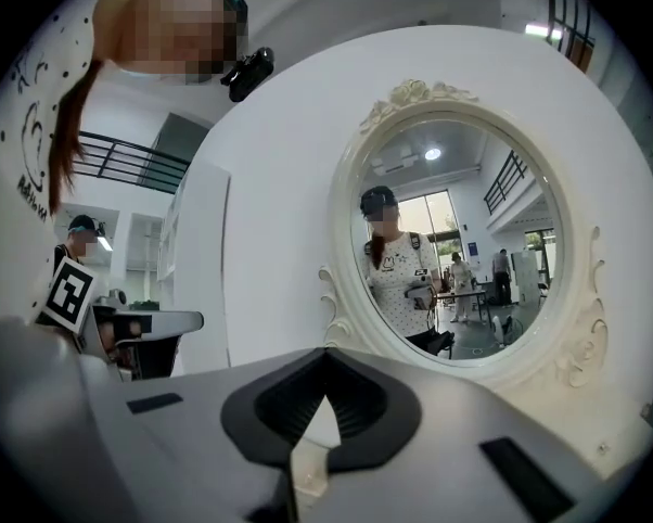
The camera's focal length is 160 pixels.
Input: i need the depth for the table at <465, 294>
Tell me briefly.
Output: About 26.4 cm.
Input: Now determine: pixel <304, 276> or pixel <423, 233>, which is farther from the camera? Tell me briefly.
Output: Pixel <304, 276> is more distant.
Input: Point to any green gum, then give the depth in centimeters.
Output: I don't see any green gum in this image.
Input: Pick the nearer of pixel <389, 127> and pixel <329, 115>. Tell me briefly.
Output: That would be pixel <389, 127>.
